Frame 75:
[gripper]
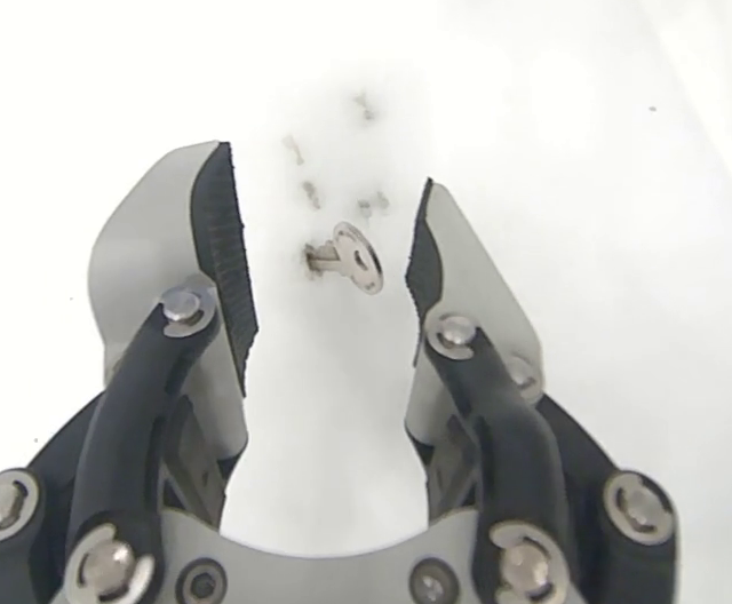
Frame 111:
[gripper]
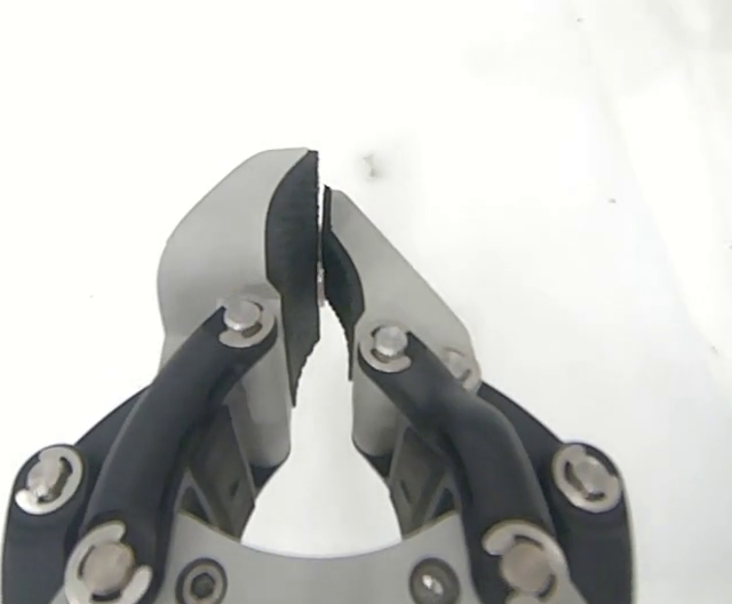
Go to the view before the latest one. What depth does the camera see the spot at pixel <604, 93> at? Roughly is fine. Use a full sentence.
In camera coordinates, the spot at pixel <604, 93> has a depth of 14 centimeters.

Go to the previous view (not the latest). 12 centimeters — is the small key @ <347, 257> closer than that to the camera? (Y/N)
N.

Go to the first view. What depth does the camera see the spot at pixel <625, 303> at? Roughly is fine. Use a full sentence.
The distance between the lens and the spot at pixel <625, 303> is 15 centimeters.

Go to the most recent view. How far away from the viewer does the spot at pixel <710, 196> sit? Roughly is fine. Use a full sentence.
The distance between the lens and the spot at pixel <710, 196> is 17 centimeters.

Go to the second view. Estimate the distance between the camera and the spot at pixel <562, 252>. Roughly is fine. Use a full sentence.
The camera's distance to the spot at pixel <562, 252> comes out to 17 centimeters.

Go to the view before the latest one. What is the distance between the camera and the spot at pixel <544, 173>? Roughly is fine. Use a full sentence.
From the lens, the spot at pixel <544, 173> is about 15 centimeters away.

